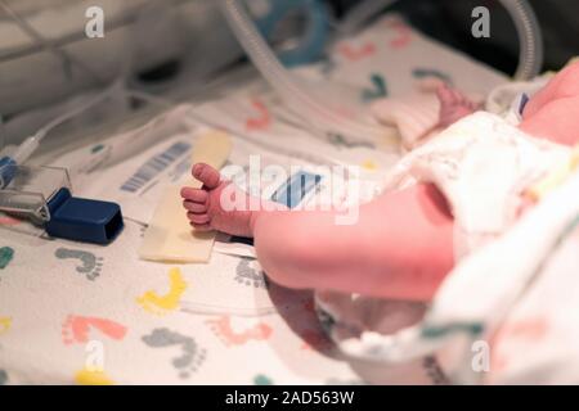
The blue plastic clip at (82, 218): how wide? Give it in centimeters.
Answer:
2.2cm
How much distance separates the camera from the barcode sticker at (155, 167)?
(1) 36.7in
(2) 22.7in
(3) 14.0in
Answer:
2
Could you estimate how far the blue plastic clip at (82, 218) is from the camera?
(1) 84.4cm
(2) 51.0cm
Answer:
2
